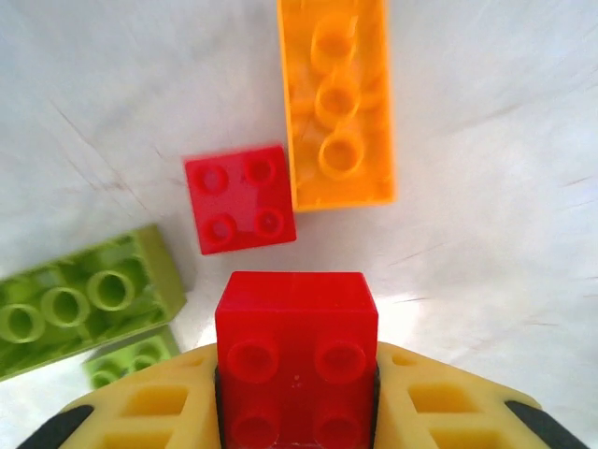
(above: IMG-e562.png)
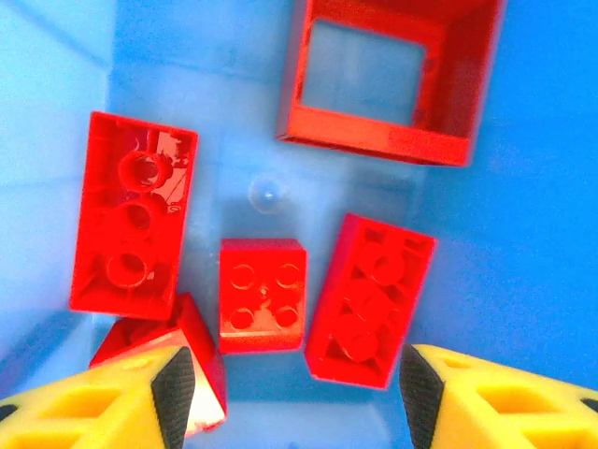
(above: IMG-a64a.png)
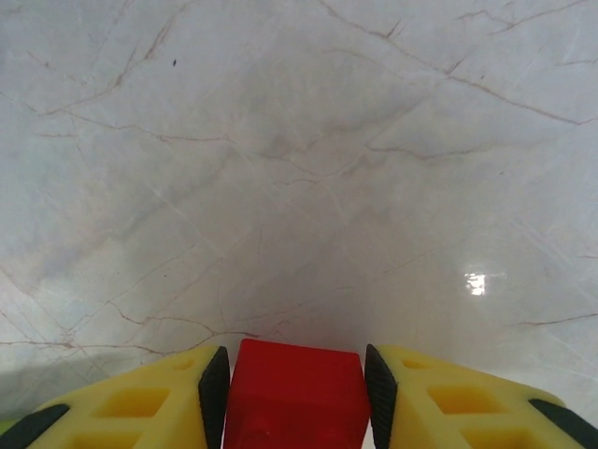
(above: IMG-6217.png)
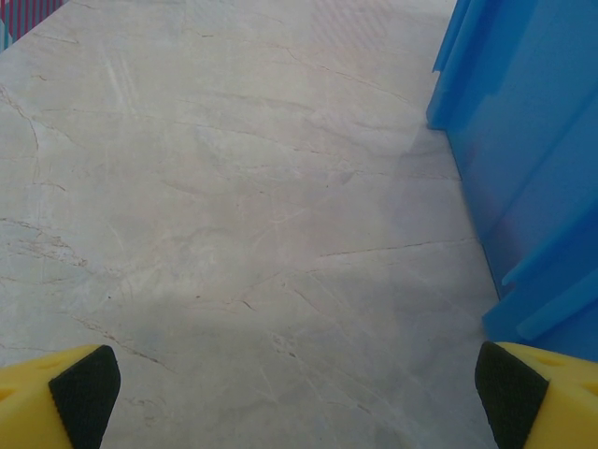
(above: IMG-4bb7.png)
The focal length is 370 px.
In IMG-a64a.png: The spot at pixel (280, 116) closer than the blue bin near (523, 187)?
Nope.
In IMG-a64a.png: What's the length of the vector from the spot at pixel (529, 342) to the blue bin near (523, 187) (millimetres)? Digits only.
44
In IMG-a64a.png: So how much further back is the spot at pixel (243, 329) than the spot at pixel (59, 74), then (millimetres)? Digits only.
40
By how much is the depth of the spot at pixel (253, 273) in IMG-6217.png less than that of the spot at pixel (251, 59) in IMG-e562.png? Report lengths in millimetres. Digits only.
37
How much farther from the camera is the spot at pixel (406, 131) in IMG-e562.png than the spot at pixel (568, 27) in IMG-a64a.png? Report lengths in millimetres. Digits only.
32
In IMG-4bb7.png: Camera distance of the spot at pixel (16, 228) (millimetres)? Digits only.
171
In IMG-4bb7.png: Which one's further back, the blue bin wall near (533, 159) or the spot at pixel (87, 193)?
spot at pixel (87, 193)
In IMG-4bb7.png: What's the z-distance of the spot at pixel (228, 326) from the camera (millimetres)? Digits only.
147
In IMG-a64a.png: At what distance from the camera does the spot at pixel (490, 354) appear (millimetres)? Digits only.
113
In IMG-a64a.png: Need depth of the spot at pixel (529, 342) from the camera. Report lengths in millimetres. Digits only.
100
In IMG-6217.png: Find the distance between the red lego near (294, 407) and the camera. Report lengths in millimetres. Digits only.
79
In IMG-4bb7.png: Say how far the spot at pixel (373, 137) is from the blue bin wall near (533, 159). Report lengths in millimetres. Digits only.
98
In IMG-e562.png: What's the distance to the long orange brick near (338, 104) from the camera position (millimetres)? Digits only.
110
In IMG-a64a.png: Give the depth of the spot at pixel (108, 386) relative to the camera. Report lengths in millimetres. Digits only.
68
